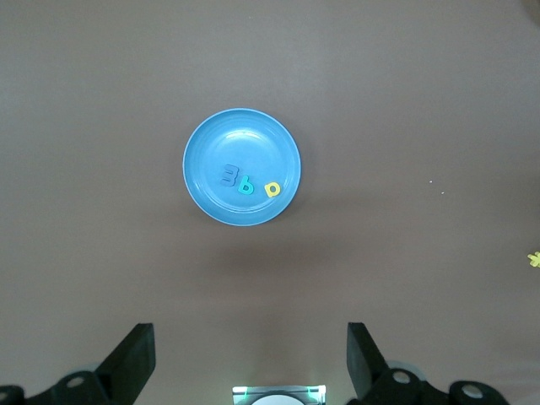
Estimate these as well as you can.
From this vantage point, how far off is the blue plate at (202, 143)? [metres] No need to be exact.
Roughly 0.55 m.
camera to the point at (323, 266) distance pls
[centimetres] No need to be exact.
Approximately 61 cm.
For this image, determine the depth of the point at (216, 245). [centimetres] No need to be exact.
Approximately 61 cm.
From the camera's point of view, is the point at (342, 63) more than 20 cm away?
yes
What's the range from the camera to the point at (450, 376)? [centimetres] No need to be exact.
67 cm, roughly.
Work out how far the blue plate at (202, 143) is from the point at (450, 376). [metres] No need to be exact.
I'd say 0.68 m.
